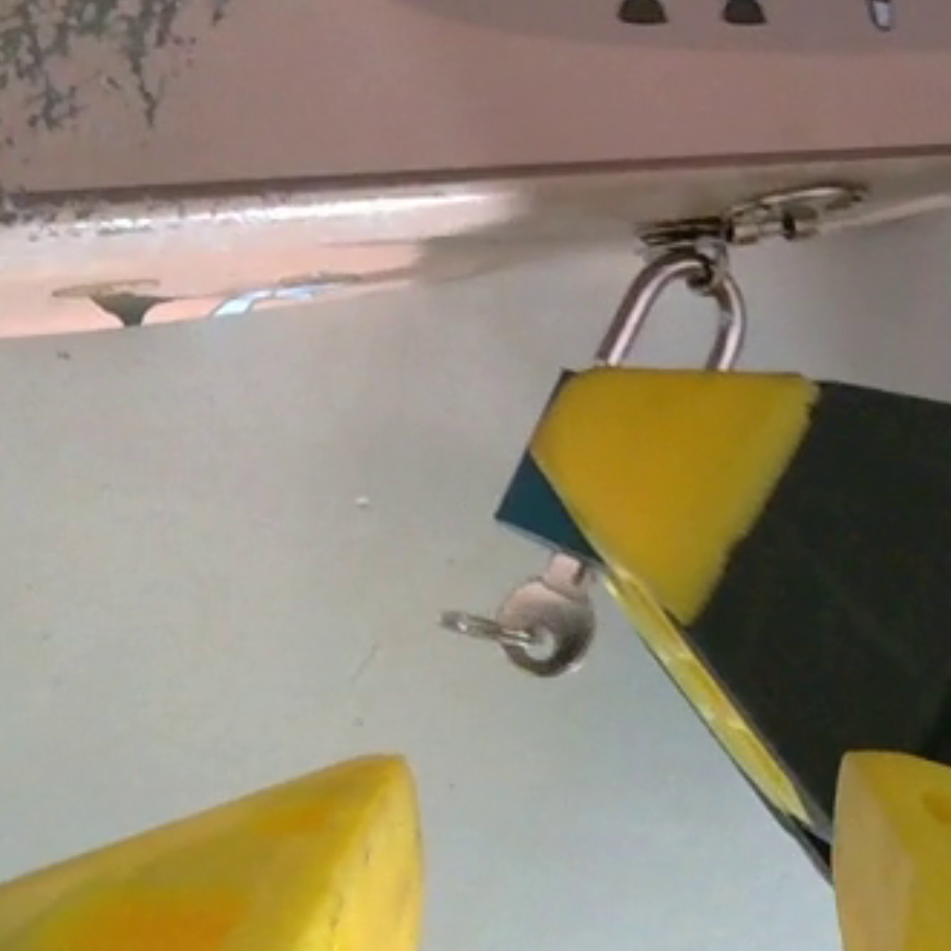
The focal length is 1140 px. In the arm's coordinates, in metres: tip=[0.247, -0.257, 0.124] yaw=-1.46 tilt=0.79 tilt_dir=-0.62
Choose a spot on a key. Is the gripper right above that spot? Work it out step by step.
Key: pixel (531, 623)
Spot straight below the gripper: (250, 671)
Gap right in the image ~ 0.050 m
Gap up in the image ~ 0.005 m
Image right, in the arm's axes = (cos(yaw), sin(yaw)) = (cos(-1.46), sin(-1.46)) = (0.111, -0.994)
Image up, in the arm's axes = (-sin(yaw), cos(yaw)) = (0.994, 0.111)
Move = gap right * image right + gap up * image up = 0.050 * (0.111, -0.994) + 0.005 * (0.994, 0.111) = (0.011, -0.049) m
New position = tip + move = (0.247, -0.257) + (0.011, -0.049) = (0.258, -0.306) m
Length of the move = sqrt(0.011**2 + (-0.049)**2) = 0.050 m
Lined up (within 0.02 m)? 0.050 >= 0.02, so no
